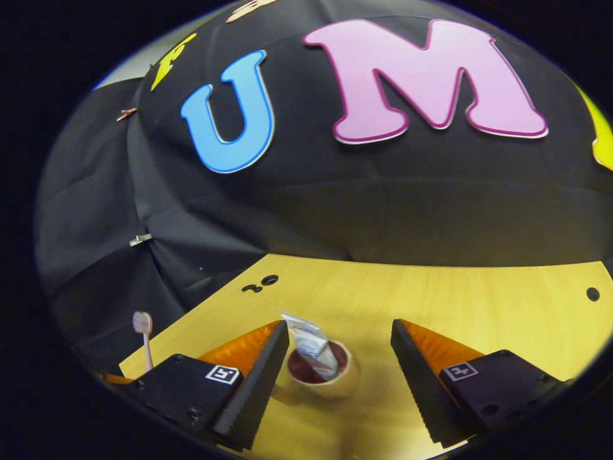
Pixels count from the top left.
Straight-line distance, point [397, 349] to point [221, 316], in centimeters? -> about 43.3 centimeters
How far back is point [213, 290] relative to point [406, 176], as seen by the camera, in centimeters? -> about 47.8 centimeters
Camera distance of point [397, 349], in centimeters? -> about 11.0 centimeters
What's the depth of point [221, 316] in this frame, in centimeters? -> about 42.0 centimeters
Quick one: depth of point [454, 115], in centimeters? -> about 20.0 centimeters
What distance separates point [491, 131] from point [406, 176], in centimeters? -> about 18.1 centimeters
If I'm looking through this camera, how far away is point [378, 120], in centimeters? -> about 26.6 centimeters
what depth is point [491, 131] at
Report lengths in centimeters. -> about 17.7 centimeters
